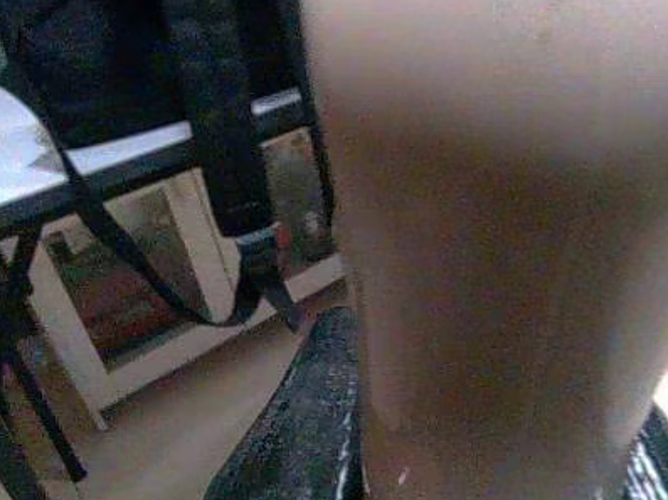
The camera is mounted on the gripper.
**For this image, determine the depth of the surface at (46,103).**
495 millimeters

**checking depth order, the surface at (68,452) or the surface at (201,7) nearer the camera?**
the surface at (201,7)

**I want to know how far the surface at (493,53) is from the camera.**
45 millimeters

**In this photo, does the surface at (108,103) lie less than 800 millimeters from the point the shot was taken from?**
yes

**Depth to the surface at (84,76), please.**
492 millimeters

